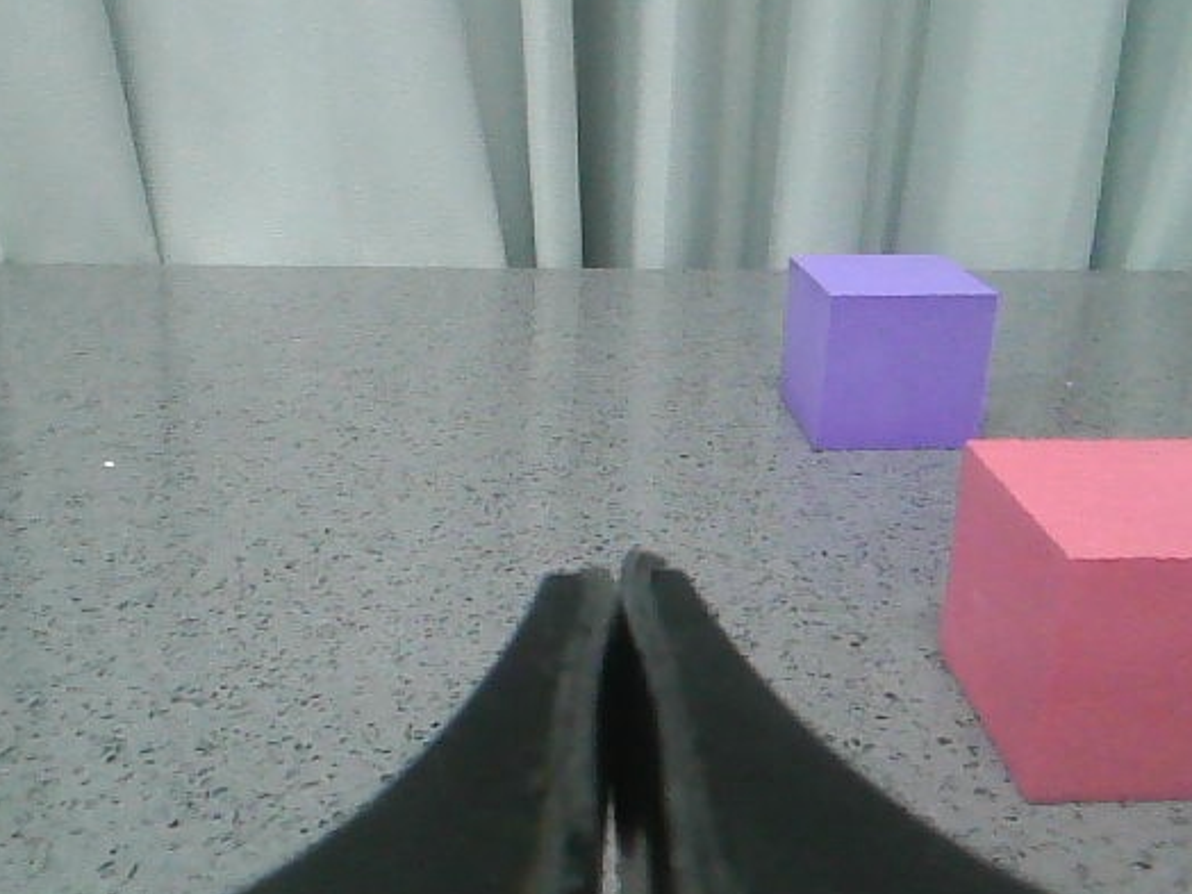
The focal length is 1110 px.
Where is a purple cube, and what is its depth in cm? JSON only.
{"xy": [890, 333], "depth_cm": 39.5}
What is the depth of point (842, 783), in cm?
7.6
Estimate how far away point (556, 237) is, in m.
0.658
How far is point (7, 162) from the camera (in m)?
0.615
